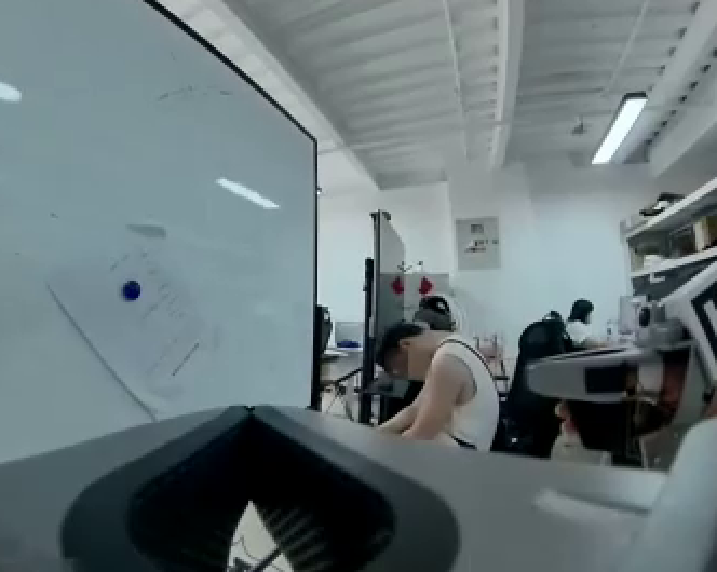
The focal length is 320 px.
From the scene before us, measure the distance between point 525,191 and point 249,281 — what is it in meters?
3.704

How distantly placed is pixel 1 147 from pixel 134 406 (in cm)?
43.9

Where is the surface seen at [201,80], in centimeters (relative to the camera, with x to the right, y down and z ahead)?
(-31.7, -45.6, 56.9)

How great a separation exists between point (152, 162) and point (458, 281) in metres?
3.484

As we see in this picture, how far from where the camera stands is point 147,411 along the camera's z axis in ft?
1.491

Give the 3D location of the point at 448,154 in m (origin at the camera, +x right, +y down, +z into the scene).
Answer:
(1.054, -1.413, 3.604)

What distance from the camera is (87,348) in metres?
0.351

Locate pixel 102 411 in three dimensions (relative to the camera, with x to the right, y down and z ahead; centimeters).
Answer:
(-35.5, 20.5, 37.2)

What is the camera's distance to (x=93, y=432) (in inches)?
14.05

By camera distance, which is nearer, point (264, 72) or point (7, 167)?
point (7, 167)

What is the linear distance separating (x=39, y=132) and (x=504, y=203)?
3985 millimetres

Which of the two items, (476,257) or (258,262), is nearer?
(258,262)

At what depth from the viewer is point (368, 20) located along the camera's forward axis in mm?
1725

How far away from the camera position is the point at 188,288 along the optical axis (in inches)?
21.59

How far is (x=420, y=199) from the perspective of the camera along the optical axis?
3740 mm

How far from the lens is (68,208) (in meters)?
0.313

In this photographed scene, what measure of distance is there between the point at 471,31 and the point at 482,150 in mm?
1773

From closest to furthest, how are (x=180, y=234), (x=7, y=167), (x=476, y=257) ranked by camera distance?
(x=7, y=167) → (x=180, y=234) → (x=476, y=257)

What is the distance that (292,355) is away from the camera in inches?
36.77

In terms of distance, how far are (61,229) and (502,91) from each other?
9.717 ft

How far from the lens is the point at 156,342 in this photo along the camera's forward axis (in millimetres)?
474

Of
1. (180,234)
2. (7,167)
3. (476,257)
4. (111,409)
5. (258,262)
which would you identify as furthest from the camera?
(476,257)

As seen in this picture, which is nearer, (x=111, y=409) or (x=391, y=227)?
(x=111, y=409)
